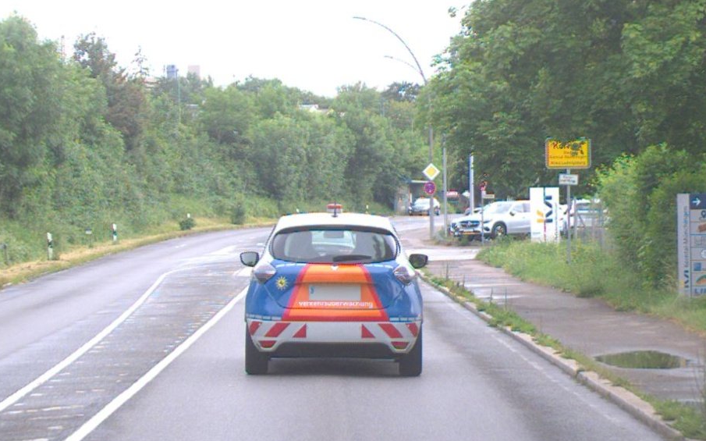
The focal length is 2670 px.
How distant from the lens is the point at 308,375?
24686 mm

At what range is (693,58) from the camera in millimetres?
40801

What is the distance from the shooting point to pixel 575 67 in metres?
43.0

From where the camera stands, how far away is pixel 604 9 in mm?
43687

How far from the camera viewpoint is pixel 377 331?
2441 cm

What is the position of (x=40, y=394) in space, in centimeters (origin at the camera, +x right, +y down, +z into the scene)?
(-261, 145, 2234)

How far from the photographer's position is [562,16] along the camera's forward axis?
43366 mm

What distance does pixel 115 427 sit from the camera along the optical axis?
18647mm

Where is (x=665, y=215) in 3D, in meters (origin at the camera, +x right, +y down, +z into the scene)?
(5.77, -0.08, 49.38)

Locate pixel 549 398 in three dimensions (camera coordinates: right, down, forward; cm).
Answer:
(162, 146, 2204)

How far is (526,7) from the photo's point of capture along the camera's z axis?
43669 mm

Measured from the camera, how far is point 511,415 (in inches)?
797
